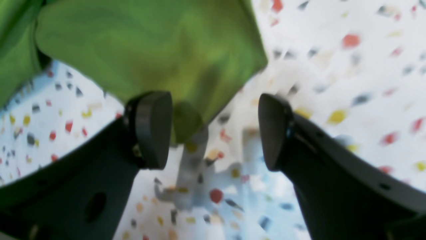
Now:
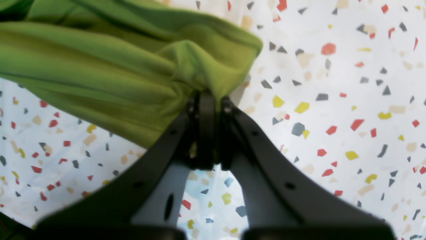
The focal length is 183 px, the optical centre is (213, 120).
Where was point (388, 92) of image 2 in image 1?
out of view
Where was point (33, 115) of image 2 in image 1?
hidden
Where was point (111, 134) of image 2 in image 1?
hidden
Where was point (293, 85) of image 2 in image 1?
[315, 93]
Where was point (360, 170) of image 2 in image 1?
out of view
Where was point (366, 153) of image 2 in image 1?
out of view
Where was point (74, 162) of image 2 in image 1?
hidden
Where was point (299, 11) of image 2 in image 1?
[300, 6]
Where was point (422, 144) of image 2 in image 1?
out of view
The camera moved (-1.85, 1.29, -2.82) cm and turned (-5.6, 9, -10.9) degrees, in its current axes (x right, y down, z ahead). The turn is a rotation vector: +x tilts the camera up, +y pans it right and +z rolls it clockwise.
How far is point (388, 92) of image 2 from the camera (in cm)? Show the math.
In image 1: out of view, so can't triangulate
Estimated depth ≈ 17.7 cm
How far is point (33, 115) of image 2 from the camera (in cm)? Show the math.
In image 1: hidden, so can't triangulate
Estimated depth ≈ 20.5 cm
